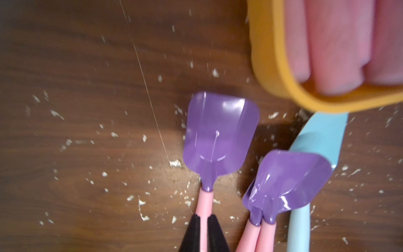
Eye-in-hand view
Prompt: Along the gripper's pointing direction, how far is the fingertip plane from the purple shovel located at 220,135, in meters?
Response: About 0.079 meters

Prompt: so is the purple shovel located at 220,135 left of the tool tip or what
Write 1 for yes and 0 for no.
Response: 0

